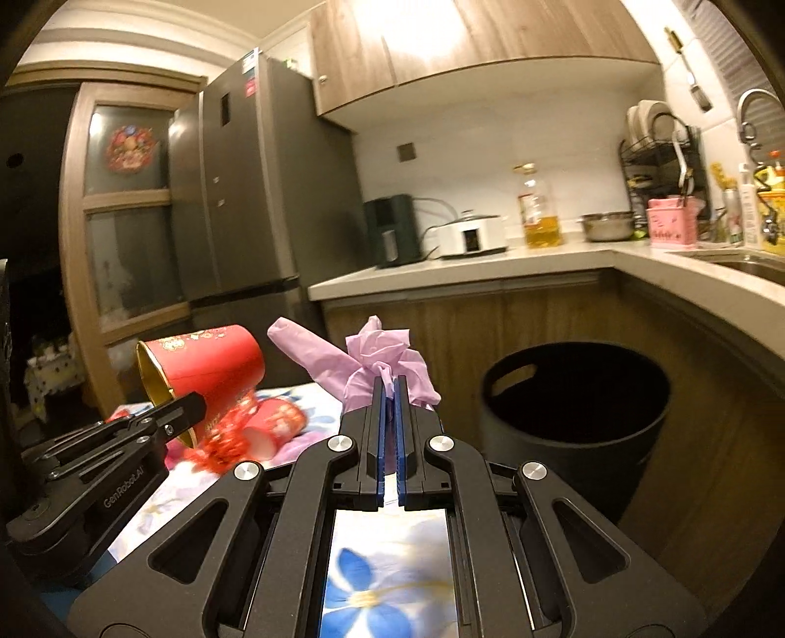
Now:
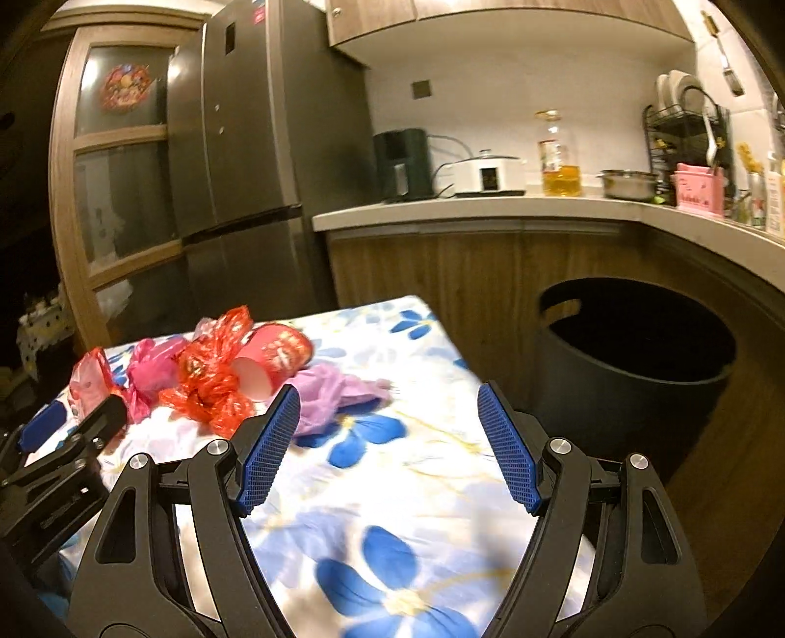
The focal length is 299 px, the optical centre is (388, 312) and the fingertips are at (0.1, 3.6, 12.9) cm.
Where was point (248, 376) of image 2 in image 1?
[256, 441]
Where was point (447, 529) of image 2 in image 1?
[398, 552]
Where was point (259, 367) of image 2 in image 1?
[265, 435]
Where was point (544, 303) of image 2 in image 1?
[495, 374]
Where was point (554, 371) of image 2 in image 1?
[488, 437]
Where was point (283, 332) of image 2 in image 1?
[283, 405]
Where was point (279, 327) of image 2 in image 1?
[279, 401]
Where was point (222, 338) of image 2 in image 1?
[234, 411]
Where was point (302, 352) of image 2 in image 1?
[298, 421]
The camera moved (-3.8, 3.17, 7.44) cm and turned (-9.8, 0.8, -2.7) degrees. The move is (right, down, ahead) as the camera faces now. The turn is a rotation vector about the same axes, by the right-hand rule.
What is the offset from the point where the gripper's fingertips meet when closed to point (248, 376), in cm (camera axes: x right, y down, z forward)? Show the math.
Match in image 1: (256, 441)
Lens distortion: too large to triangulate
Depth by eye ≈ 25.1 cm
Right of the camera ≈ -13.0 cm
Down from the camera ≈ 5.9 cm
Offset = (right, down, depth) - fingertips = (-13.0, 5.9, 25.1) - (0.1, 3.6, 12.9) = (-13.1, 2.3, 12.2) cm
Between the fingers? no
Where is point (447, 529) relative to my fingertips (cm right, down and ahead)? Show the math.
Match in image 1: (398, 552)
Lens distortion: too large to triangulate
Depth by eye ≈ 14.1 cm
Right of the camera ≈ 3.5 cm
Down from the camera ≈ 13.0 cm
Offset = (right, down, depth) - fingertips = (3.5, 13.0, 14.1) - (0.1, 3.6, 12.9) = (3.4, 9.4, 1.2) cm
Between the fingers? no
